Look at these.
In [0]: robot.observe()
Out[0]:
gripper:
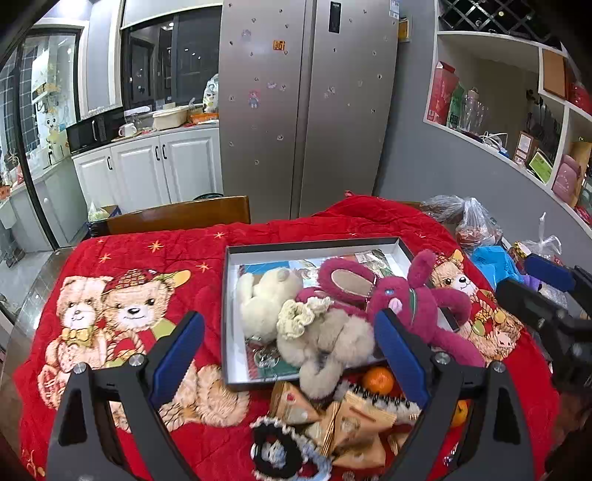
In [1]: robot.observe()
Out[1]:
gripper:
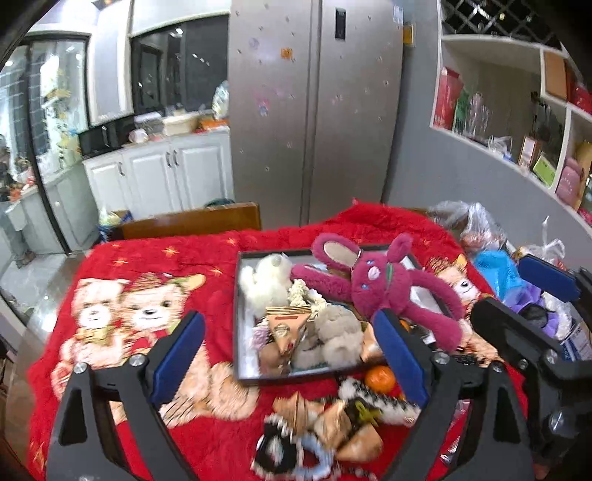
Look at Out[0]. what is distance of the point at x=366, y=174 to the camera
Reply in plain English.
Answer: 1.250 m.
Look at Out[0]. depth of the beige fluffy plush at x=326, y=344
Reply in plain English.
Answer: About 0.201 m from the camera.
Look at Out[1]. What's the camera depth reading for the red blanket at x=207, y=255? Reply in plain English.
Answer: About 0.422 m.
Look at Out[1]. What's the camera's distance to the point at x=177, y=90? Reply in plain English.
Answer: Its depth is about 1.457 m.
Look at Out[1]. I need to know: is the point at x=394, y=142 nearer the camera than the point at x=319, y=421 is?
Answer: No.
